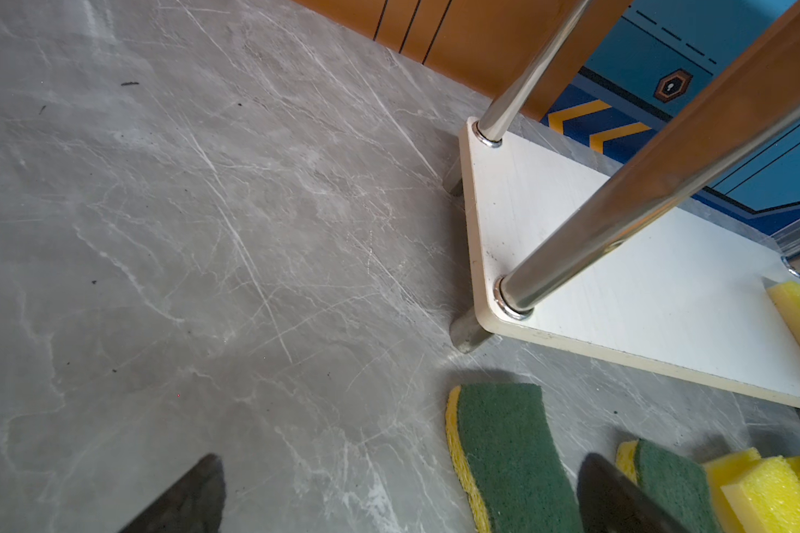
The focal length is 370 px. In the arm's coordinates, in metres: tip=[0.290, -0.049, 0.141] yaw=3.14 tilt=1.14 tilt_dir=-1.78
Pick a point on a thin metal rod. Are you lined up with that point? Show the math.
Thin metal rod: at (505, 106)
Spot straight below the gripper: (299, 518)
Offset right in the image ≈ 0.108 m
Offset up in the image ≈ 0.262 m
Image right, in the arm's axes = (cos(yaw), sin(yaw)) = (cos(3.14), sin(3.14)) = (-1.000, 0.002)
Image up, in the arm's axes = (-sin(yaw), cos(yaw)) = (-0.002, -1.000)
Move = offset right × image right + offset up × image up = 0.108 × (-1.000, 0.002) + 0.262 × (-0.002, -1.000) = (-0.109, -0.262) m
New position = tip + move = (0.290, -0.049) + (-0.109, -0.262) = (0.181, -0.311) m
Length of the move = √((-0.109)² + (-0.262)²) = 0.284 m
Lined up (within 0.02 m)? 0.284 ≥ 0.02, so no
